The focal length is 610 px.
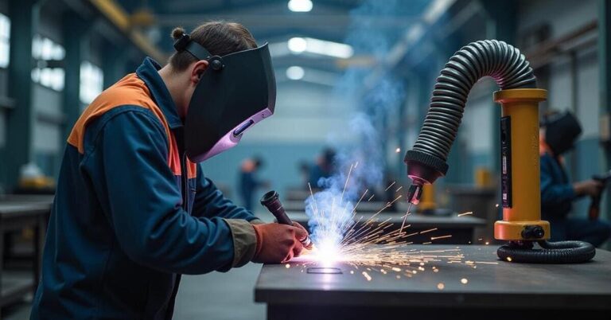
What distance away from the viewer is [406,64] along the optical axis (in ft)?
41.5

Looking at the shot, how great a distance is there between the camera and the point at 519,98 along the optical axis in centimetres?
163

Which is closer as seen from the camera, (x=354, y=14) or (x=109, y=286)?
(x=109, y=286)

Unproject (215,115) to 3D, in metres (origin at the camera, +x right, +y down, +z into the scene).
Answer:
(-0.21, -0.10, 1.43)

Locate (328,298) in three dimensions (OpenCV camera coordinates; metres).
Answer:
(0.04, 0.26, 1.13)

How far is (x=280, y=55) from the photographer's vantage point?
1675 centimetres

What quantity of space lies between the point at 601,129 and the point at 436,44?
5799 millimetres

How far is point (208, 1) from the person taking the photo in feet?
39.8

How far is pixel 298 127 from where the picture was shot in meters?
21.0

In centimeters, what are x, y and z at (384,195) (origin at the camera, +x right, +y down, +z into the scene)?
(87, 39, 669)

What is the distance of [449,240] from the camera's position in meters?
3.08

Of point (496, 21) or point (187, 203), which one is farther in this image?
point (496, 21)

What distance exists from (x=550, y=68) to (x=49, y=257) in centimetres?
706

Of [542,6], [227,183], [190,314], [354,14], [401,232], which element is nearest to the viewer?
[401,232]

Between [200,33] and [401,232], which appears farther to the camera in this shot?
[401,232]

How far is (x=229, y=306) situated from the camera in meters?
4.50

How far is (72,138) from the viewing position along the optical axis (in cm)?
135

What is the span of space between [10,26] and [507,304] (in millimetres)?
7477

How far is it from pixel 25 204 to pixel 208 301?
1506 millimetres

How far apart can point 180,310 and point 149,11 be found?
7.30 m

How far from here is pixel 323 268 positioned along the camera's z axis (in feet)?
4.63

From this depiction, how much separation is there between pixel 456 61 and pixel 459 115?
0.48ft

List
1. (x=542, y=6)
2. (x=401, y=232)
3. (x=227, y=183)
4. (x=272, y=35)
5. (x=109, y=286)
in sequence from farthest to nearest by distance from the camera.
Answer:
(x=227, y=183)
(x=272, y=35)
(x=542, y=6)
(x=401, y=232)
(x=109, y=286)
